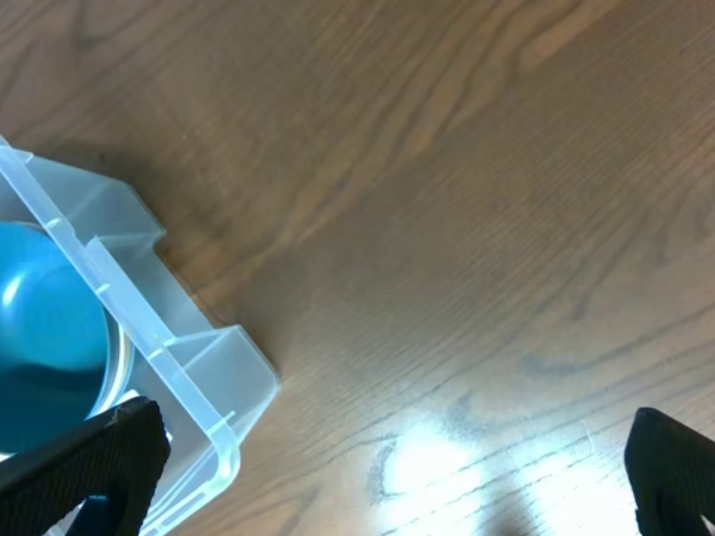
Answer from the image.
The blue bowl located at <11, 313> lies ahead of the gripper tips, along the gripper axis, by 10.7 in.
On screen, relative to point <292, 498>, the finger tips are higher.
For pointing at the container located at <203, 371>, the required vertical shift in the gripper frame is down.
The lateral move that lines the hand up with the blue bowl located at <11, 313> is 12.5 in to the left.
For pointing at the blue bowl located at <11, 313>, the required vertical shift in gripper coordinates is down.
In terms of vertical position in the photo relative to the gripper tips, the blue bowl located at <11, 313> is further up.
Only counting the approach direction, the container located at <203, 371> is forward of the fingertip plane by 7.3 in.
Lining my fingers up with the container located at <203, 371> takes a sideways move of 4.8 in to the left.
